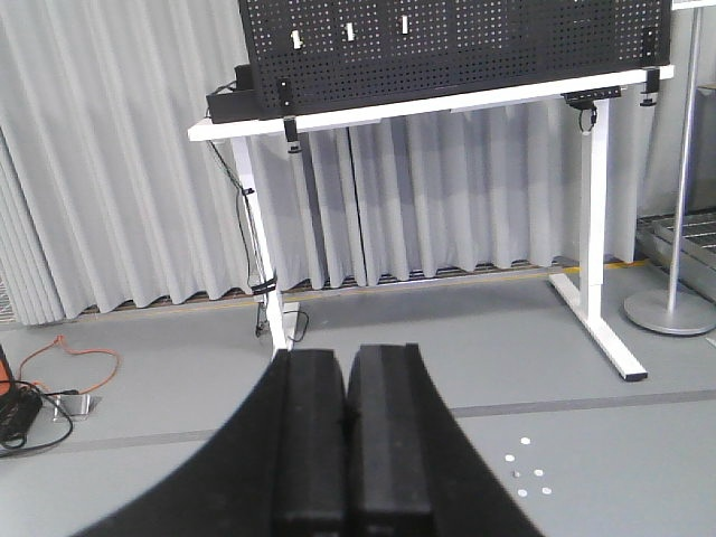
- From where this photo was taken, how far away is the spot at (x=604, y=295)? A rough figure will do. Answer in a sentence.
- The scene depth at the spot at (x=604, y=295) is 2.0 m.
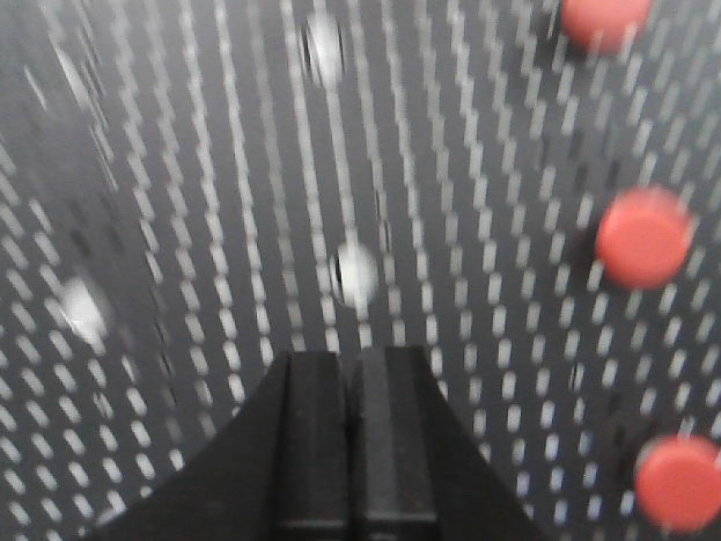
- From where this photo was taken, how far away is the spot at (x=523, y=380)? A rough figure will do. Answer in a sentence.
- The scene depth at the spot at (x=523, y=380) is 0.3 m.
